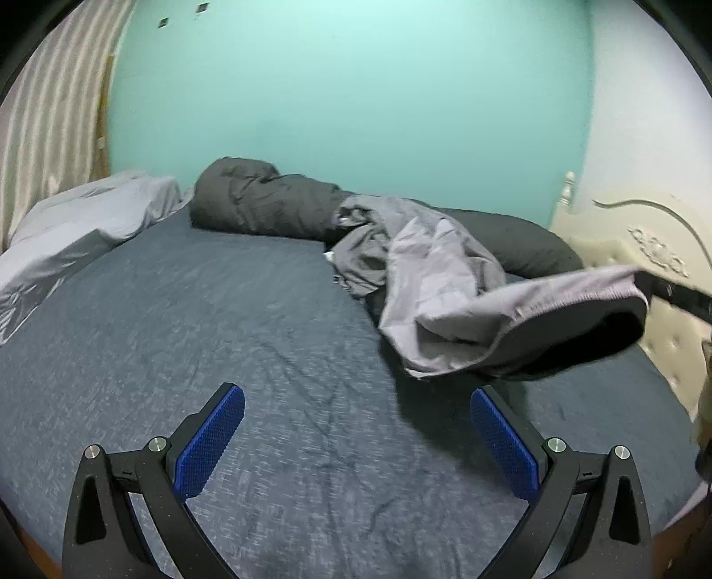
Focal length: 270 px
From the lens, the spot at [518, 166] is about 111.3 centimeters away.
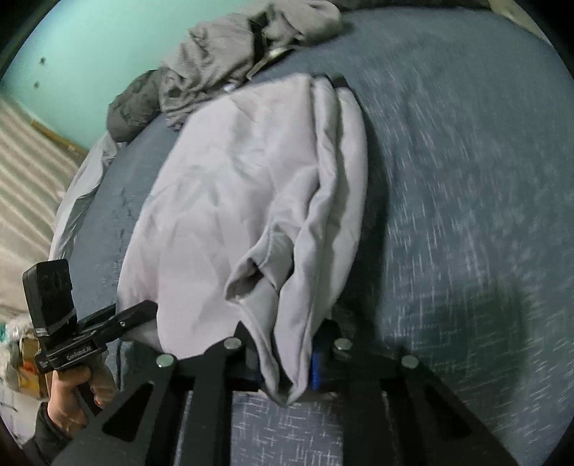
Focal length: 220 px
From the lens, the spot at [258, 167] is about 16.1 centimeters away.
